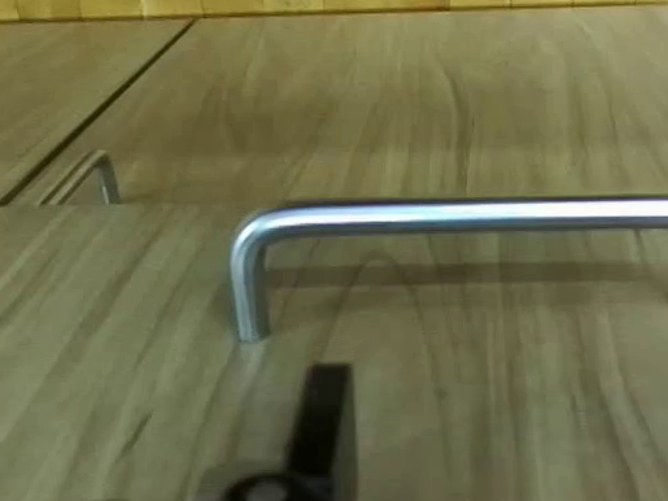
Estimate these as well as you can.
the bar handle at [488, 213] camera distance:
19 cm
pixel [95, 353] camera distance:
21 cm
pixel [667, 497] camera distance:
15 cm
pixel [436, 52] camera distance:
69 cm
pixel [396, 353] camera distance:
20 cm
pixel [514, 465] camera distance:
16 cm
